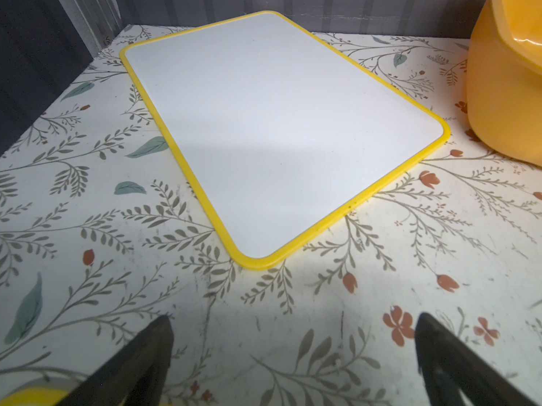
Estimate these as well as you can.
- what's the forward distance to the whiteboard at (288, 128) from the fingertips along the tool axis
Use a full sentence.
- The remaining forward travel before the fingers are even with the whiteboard at (288, 128) is 149mm.
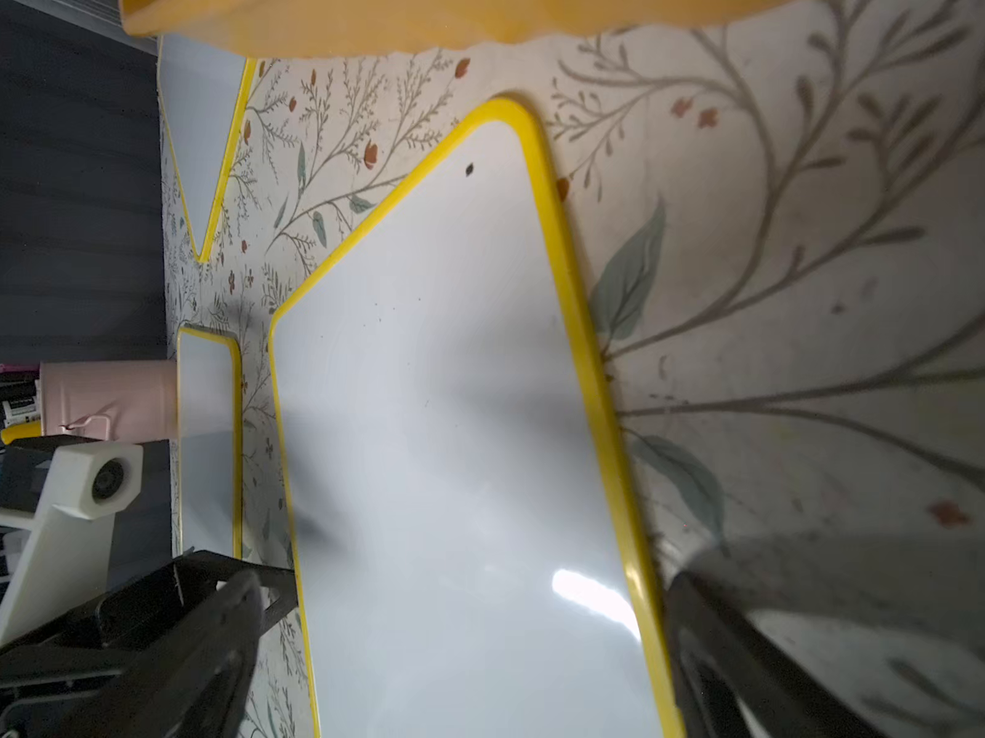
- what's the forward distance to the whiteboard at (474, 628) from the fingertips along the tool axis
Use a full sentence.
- The remaining forward travel before the fingers are even with the whiteboard at (474, 628) is 27mm.
